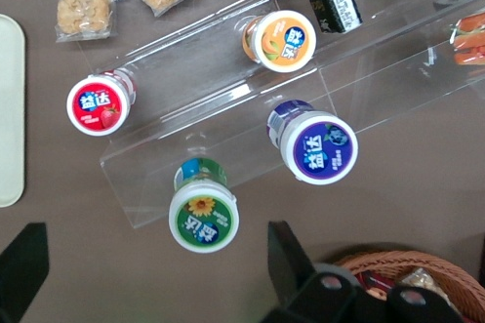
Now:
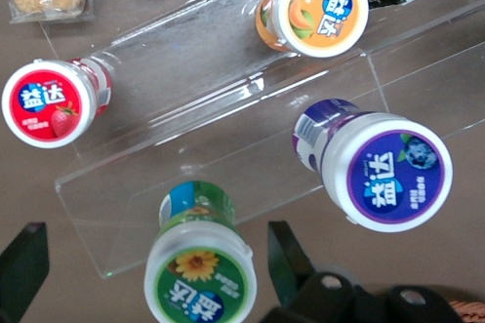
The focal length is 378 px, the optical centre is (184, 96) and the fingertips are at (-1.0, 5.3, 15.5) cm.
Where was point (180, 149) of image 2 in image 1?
[187, 136]
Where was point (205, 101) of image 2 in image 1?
[205, 101]
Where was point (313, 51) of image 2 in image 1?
[279, 68]
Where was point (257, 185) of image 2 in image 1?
[242, 161]
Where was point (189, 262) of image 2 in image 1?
[197, 204]
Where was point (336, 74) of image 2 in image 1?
[297, 82]
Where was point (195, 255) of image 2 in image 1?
[200, 200]
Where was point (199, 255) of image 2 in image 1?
[203, 200]
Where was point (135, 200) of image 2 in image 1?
[156, 173]
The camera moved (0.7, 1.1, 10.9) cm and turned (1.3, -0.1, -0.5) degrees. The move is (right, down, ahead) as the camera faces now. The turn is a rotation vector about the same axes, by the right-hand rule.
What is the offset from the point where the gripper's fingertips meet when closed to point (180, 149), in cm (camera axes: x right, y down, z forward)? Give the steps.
Match in image 1: (187, 136)
Lens distortion: small
Without the rotation = (187, 136) rotated by (-1.3, 0.1, 0.5) degrees = (187, 145)
Parallax in x = 187 − 180 = 7 px, too small to triangulate
Depth ≈ 25.8 cm
Right of the camera = (x − centre x) × depth ÷ focal length = (180 − 184) × 25.8 ÷ 378 = -0.3 cm
Down from the camera = (y − centre y) × depth ÷ focal length = (149 − 96) × 25.8 ÷ 378 = 3.6 cm
From the fingertips = (right, down, depth) − fingertips = (-0.3, 3.6, 25.8) − (-1.0, 5.3, 15.5) = (0.7, -1.7, 10.3) cm
If I closed now, would that point be between the fingertips? no
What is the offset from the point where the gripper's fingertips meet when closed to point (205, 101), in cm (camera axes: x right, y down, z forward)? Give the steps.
Match in image 1: (205, 101)
Lens distortion: small
Without the rotation = (205, 101) rotated by (-1.3, 0.1, 0.5) degrees = (206, 110)
Parallax in y = 110 − 101 = 9 px, too small to triangulate
Depth ≈ 39.3 cm
Right of the camera = (x − centre x) × depth ÷ focal length = (205 − 184) × 39.3 ÷ 378 = 2.2 cm
Down from the camera = (y − centre y) × depth ÷ focal length = (101 − 96) × 39.3 ÷ 378 = 0.5 cm
From the fingertips = (right, down, depth) − fingertips = (2.2, 0.5, 39.3) − (-1.0, 5.3, 15.5) = (3.2, -4.8, 23.8) cm
If I closed now, would that point be between the fingertips? no
